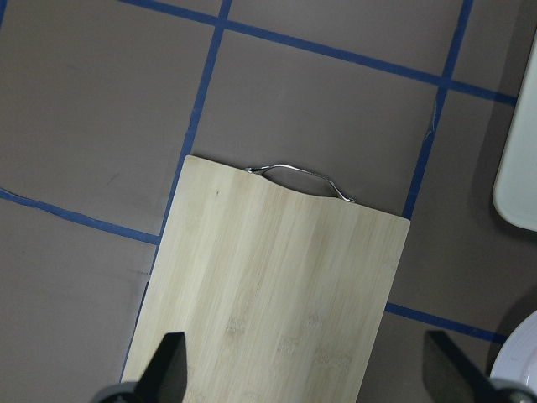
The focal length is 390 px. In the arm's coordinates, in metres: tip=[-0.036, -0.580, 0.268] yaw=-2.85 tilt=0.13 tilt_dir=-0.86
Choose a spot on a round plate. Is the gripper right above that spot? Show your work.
Round plate: pixel (515, 364)
Where the gripper would land: (295, 259)
Offset right in the image ≈ 0.218 m
Offset up in the image ≈ -0.104 m
Image right, in the arm's axes = (cos(yaw), sin(yaw)) = (cos(-2.85), sin(-2.85)) = (-0.958, -0.287)
Image up, in the arm's axes = (-sin(yaw), cos(yaw)) = (0.287, -0.958)
Move = offset right × image right + offset up × image up = 0.218 × (-0.958, -0.287) + (-0.104) × (0.287, -0.958) = (-0.239, 0.037) m
Goal = tip + move = (-0.036, -0.580) + (-0.239, 0.037) = (-0.275, -0.543) m
Length of the move = √((-0.239)² + 0.037²) = 0.242 m
Lined up (within 0.02 m)? 0.242 ≥ 0.02, so no
